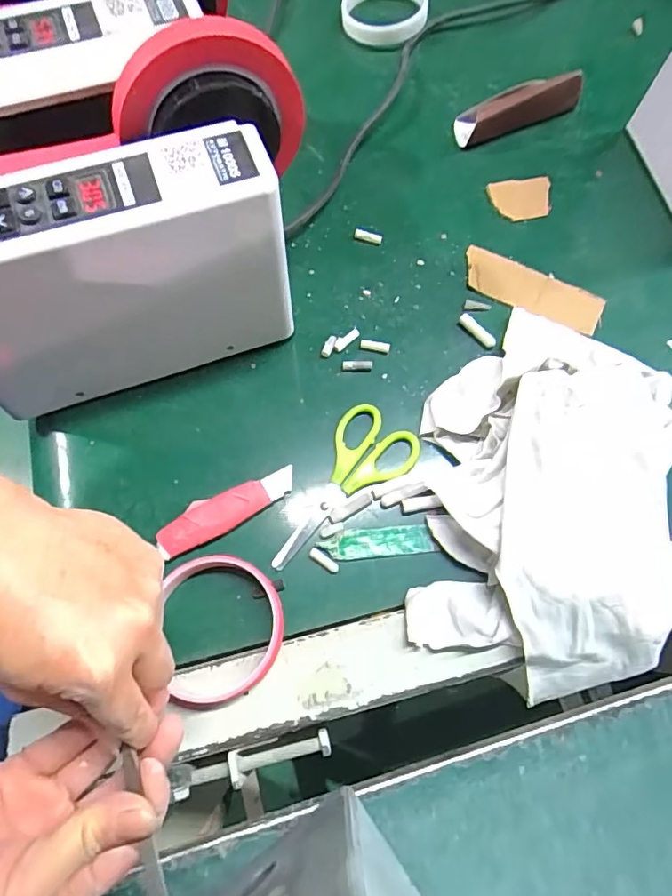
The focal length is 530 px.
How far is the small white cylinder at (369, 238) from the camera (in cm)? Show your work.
Edge pixels: (353, 233), (382, 241)
True size parallel to the image plane ≈ 2.5 cm
Size in the image = sqrt((382 - 353)^2 + (241 - 233)^2) = 30 px
Distance from the camera = focal length * true size / size in the image = 530 * 2.5 / 30 = 44.2 cm
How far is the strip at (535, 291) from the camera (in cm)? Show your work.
Edge pixels: (466, 264), (600, 319)
True size parallel to the image plane ≈ 11.7 cm
Size in the image = sqrt((600 - 466)^2 + (319 - 264)^2) = 145 px
Distance from the camera = focal length * true size / size in the image = 530 * 11.7 / 145 = 42.8 cm
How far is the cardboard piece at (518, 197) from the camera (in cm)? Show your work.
Edge pixels: (485, 190), (551, 184)
True size parallel to the image plane ≈ 5.7 cm
Size in the image = sqrt((551 - 485)^2 + (190 - 184)^2) = 66 px
Distance from the camera = focal length * true size / size in the image = 530 * 5.7 / 66 = 45.8 cm
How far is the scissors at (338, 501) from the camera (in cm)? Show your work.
Edge pixels: (271, 563), (419, 441)
True size parallel to the image plane ≈ 13.3 cm
Size in the image = sqrt((419 - 271)^2 + (563 - 441)^2) = 192 px
Distance from the camera = focal length * true size / size in the image = 530 * 13.3 / 192 = 36.7 cm
